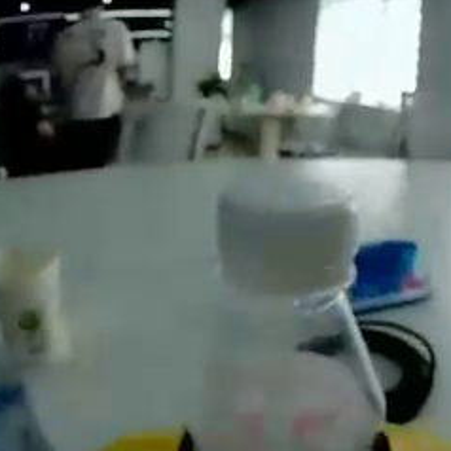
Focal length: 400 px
For grasp planning, which is the physically smaller object: the white cap at pixel (287, 230) or the cup?
Options: the white cap | the cup
Answer:
the white cap
The white cap at pixel (287, 230) is fixed in place. Closer to the camera or farther from it: which way does the cup have to go to reach it?
Options: farther | closer
Answer:
closer
Which way, closer to the camera or farther from it, must the cup be carried to arrive at the bottle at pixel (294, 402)?
Options: closer | farther
Answer:
closer
To get the cup over to the white cap at pixel (287, 230), would it have to go right or left in the image?
Options: right | left
Answer:
right
Relative to the cup, is the bottle on the left or the right in the image?
Options: left | right
Answer:
right
Compared to the white cap at pixel (287, 230), is the bottle down or up on screen?
Options: up | down
Answer:
down
For reaching the bottle, does the cup go up or down in the picture?
Options: up | down
Answer:
down
